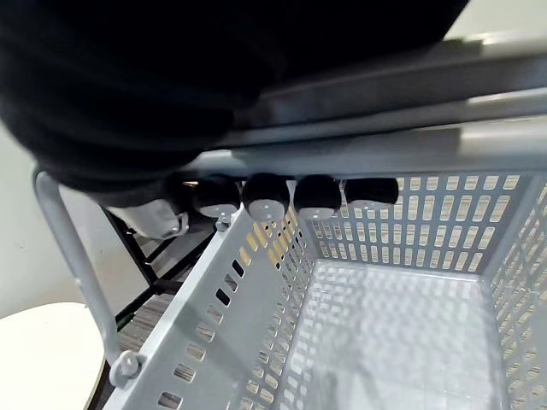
Query: What distance is pixel (381, 108) from the camera at in millimetres? Use a full sentence.
Result: Pixel (381, 108) appears at a camera distance of 60 mm.
Query: Estimate the camera's range to pixel (382, 305). Use millimetres. Use a full sentence.
Result: The range from the camera to pixel (382, 305) is 309 mm.
Query: Checking: how far is pixel (345, 389) from my camera right now in millimetres? Use a full sentence.
Result: Along the camera's viewing axis, pixel (345, 389) is 267 mm out.
